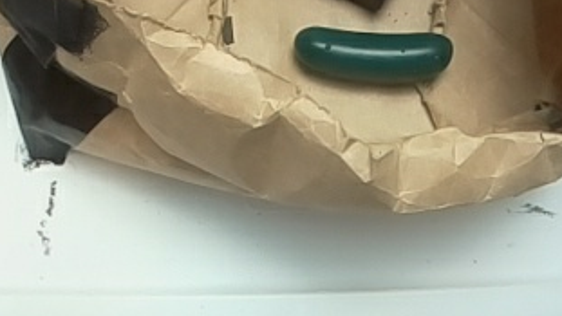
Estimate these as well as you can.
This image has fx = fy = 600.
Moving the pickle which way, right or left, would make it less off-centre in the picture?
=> left
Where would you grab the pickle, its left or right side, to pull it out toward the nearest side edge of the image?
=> right
